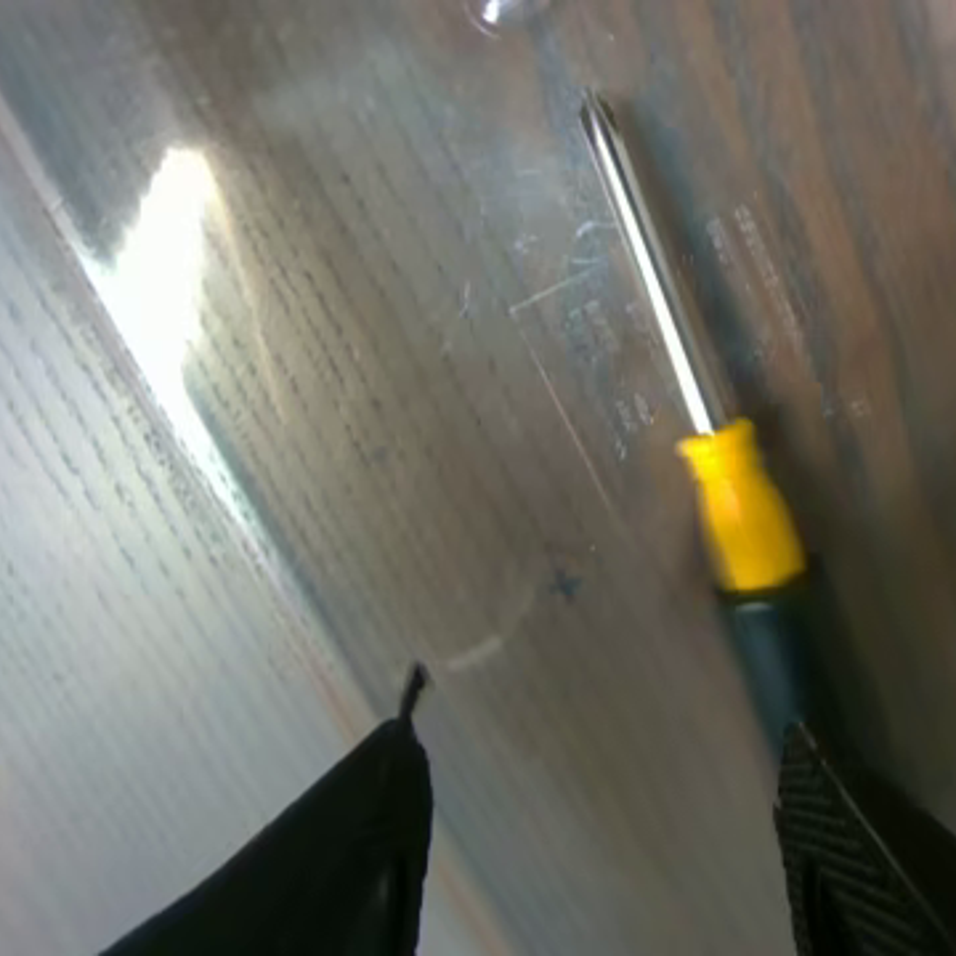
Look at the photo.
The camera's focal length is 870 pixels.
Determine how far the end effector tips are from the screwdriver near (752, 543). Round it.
Looks like 6 centimetres.
